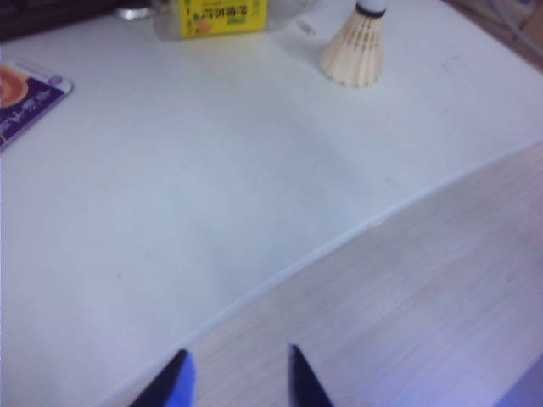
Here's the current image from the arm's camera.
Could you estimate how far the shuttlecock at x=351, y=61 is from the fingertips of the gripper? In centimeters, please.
about 32.3 cm
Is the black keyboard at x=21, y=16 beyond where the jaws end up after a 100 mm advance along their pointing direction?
yes
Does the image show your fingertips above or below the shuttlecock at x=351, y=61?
below
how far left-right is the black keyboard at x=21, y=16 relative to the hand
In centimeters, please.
21.6 cm to the left
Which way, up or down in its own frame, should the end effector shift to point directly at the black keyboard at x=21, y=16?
up
